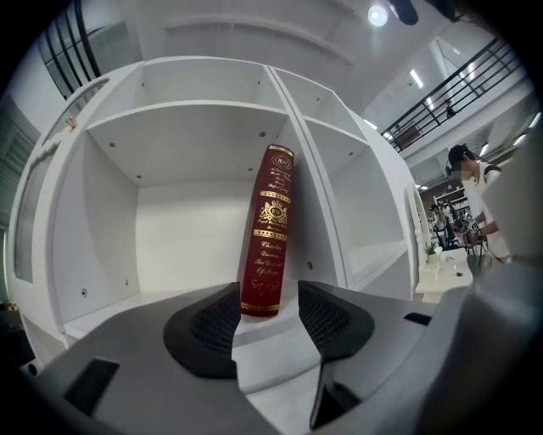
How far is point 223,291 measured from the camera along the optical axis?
0.231ft

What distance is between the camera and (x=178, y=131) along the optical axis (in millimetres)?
179

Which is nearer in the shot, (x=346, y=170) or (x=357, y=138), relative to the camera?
(x=357, y=138)

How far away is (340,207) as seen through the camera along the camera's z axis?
0.46 metres

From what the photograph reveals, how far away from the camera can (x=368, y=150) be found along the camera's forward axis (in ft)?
1.02

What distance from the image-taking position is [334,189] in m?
0.47

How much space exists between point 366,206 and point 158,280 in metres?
0.64

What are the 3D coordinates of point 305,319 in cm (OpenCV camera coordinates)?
(2.6, 7.6, 8.0)

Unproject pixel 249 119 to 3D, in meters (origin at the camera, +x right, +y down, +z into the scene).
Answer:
(-0.040, -0.183, 0.200)

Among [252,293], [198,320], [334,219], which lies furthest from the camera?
[334,219]

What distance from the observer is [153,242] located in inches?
10.74

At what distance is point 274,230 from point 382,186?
0.37 m

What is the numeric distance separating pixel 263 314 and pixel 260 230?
0.302 feet

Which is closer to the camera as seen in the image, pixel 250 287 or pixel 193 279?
pixel 250 287

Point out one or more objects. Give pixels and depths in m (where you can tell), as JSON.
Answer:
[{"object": "person", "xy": [494, 204]}, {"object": "book", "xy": [268, 234], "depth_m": 0.141}]

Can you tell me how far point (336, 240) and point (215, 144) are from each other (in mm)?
290

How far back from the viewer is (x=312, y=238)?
0.19 meters

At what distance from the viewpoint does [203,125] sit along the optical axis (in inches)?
7.33
